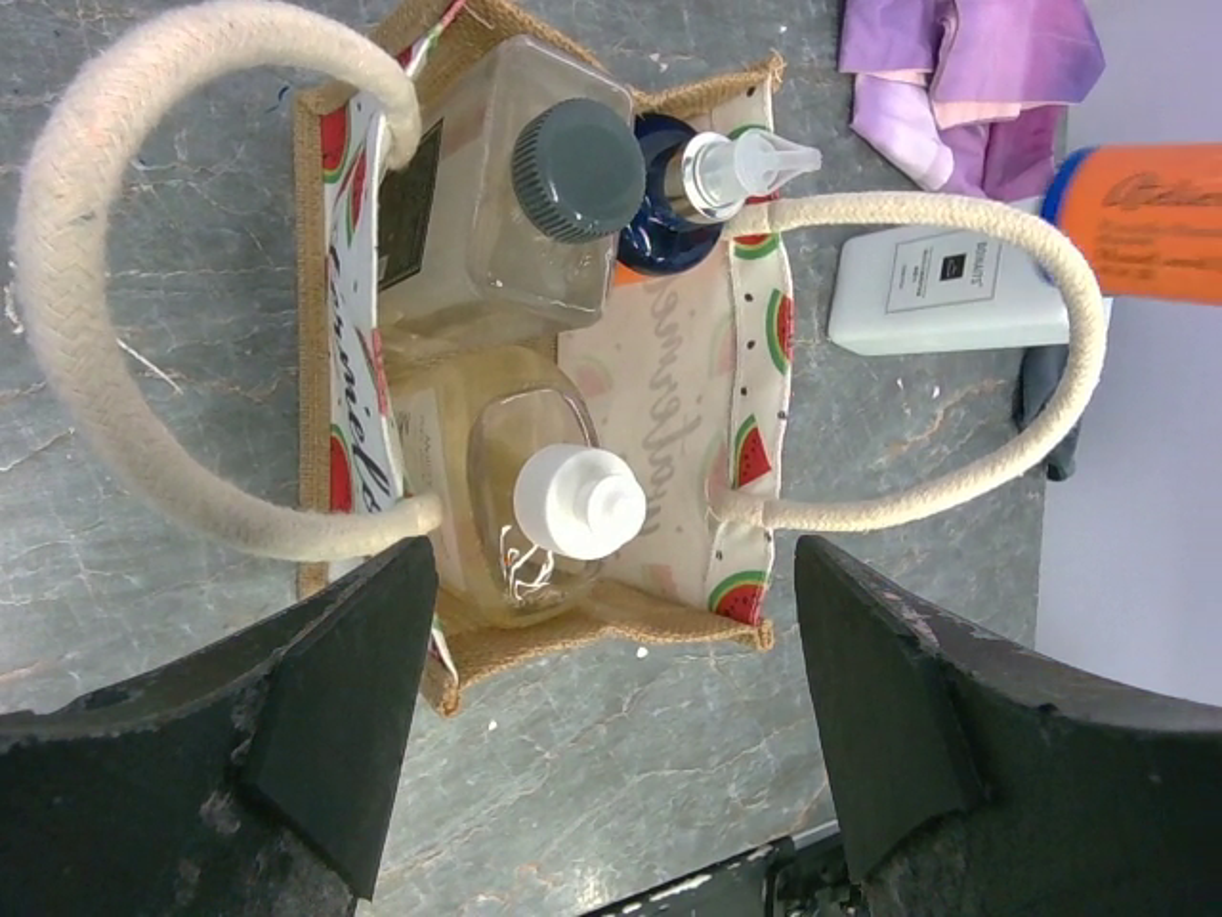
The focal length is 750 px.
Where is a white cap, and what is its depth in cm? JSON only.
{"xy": [579, 497], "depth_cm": 19.4}
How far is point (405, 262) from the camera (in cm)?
24.0
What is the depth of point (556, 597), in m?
0.230
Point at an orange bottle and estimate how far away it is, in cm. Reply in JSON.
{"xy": [1138, 209], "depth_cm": 30.9}
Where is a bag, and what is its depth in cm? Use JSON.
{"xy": [121, 94], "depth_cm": 10.7}
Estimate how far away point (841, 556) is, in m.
0.129
